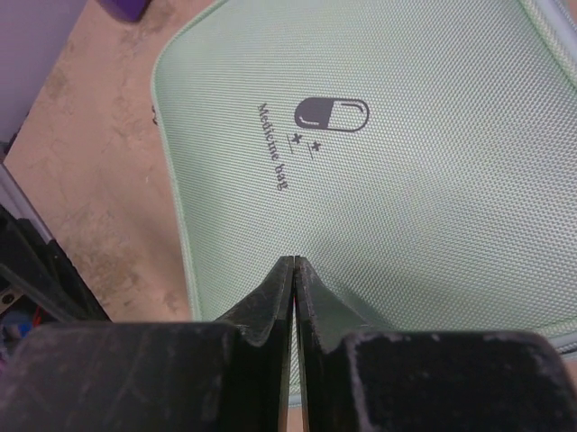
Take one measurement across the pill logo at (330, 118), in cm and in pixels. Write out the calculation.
Physical size: about 1.7 cm
Edge pixels: (330, 130), (332, 98)
Size in the image = sqrt((332 - 330)^2 + (130 - 98)^2) = 32 px
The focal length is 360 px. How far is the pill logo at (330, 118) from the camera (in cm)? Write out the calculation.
Depth = focal length * physical size / size in the image = 360 * 1.7 / 32 = 19.1 cm
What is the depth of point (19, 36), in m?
0.502
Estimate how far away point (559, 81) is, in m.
0.140
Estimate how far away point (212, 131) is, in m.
0.214
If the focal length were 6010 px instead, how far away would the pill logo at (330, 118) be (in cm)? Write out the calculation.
Depth = focal length * physical size / size in the image = 6010 * 1.7 / 32 = 319.3 cm
